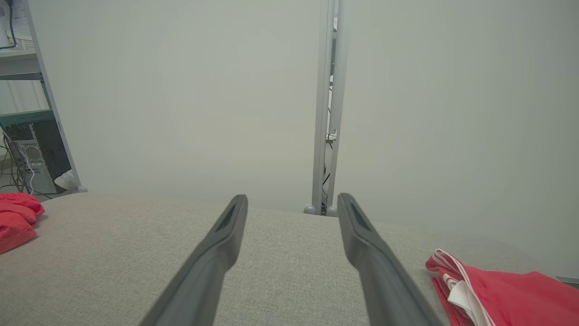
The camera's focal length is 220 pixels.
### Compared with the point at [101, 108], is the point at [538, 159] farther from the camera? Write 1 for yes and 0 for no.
0

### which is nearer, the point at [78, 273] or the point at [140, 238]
point at [78, 273]

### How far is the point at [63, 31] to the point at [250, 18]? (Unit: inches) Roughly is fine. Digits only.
26

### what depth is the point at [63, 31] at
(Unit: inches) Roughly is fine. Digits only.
28

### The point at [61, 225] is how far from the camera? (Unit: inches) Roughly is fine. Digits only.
15

